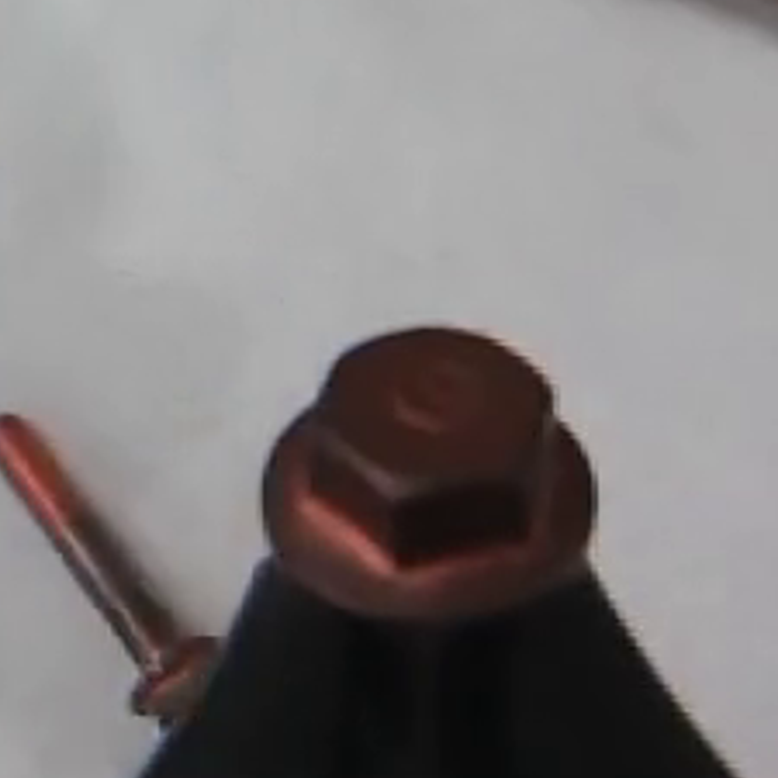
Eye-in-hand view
If the photo is rotated 90 degrees clockwise, which ends up farther left: the copper bolt at x=174, y=662 or the copper-coloured hex-head bolt at x=430, y=496?
(A) the copper bolt
(B) the copper-coloured hex-head bolt
-> (A) the copper bolt
Scanning the photo bottom row first and moving up, which gets encountered later, the copper-coloured hex-head bolt at x=430, y=496 or the copper bolt at x=174, y=662?
(A) the copper-coloured hex-head bolt
(B) the copper bolt
-> (A) the copper-coloured hex-head bolt
If the copper bolt at x=174, y=662 is ranked as more distant from the camera than the copper-coloured hex-head bolt at x=430, y=496, is that ranking correct or wrong?
(A) wrong
(B) correct
-> (B) correct
When the copper-coloured hex-head bolt at x=430, y=496 and the copper bolt at x=174, y=662 are slid together sideways, which edge of the copper bolt at x=174, y=662 makes contact, left or right?
(A) left
(B) right
-> (B) right
After trading the spots of the copper-coloured hex-head bolt at x=430, y=496 and the copper bolt at x=174, y=662, which way would the copper-coloured hex-head bolt at x=430, y=496 have moved in the picture, right or left?
(A) right
(B) left
-> (B) left
